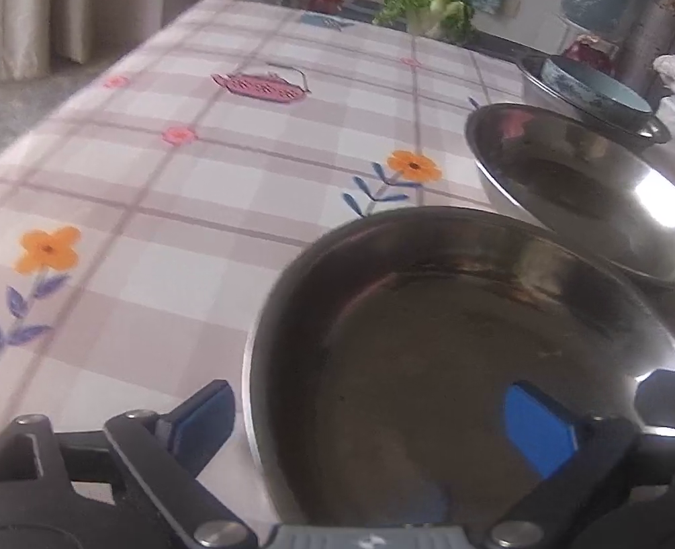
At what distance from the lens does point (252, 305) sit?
20.7cm

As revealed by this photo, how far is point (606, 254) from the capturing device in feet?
0.948

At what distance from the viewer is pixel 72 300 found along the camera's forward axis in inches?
7.37

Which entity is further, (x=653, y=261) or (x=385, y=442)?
(x=653, y=261)

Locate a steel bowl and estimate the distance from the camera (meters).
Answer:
(641, 125), 0.378 meters

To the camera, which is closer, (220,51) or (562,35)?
(220,51)

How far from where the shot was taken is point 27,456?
0.078 meters

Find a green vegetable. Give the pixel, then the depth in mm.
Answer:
[426,1], 665 mm

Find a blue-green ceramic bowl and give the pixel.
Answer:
[601, 89]

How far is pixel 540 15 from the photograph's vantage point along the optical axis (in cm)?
185.5

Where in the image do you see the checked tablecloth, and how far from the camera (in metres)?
[164,189], 0.251 metres

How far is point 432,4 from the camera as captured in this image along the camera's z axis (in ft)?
2.179

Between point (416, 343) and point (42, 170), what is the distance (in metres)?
0.223

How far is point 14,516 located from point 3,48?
65.28 inches

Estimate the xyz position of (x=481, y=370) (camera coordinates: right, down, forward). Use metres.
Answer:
(0.055, 0.037, 0.184)

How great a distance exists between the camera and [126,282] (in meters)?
0.201

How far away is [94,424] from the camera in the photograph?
0.152 meters

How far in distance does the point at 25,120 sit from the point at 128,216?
1216 mm

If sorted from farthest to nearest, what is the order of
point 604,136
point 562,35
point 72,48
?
point 562,35
point 72,48
point 604,136

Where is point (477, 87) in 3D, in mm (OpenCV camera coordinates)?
(139, -189, 465)

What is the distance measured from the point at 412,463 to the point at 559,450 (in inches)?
2.77

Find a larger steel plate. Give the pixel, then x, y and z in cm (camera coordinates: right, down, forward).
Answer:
(594,189), at (19.4, -6.4, 34.0)
